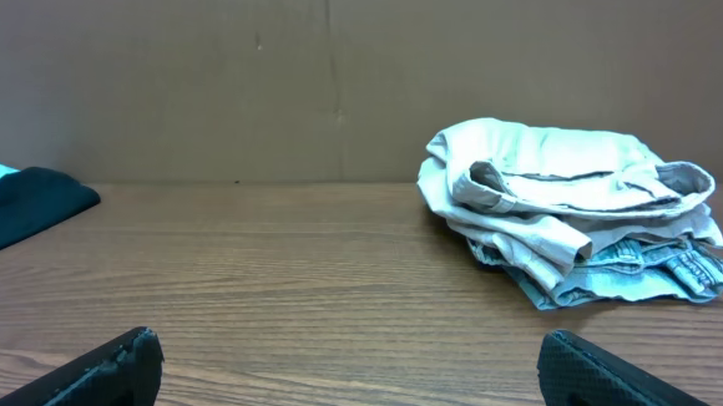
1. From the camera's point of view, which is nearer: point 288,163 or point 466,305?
point 466,305
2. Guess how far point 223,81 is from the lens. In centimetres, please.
58.2 cm
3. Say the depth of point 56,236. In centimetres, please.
54.2 cm
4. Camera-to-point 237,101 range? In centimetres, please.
59.6 cm
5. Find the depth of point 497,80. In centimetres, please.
54.5 cm
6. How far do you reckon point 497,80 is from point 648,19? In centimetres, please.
18.1 cm
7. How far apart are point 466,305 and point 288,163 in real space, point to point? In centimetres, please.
37.7 cm
